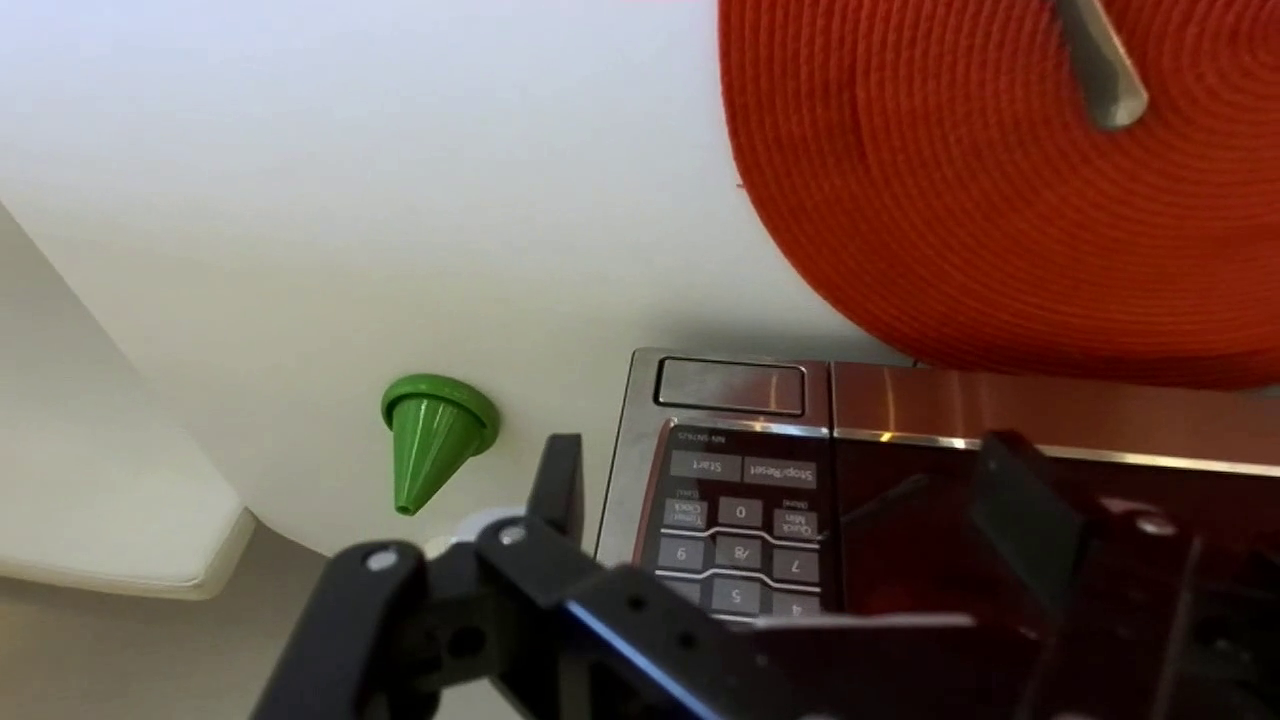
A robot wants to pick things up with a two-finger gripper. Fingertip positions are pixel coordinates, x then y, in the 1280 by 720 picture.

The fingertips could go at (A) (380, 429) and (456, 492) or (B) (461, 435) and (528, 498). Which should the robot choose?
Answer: A

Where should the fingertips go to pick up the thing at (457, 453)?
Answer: [[354, 434], [492, 484]]

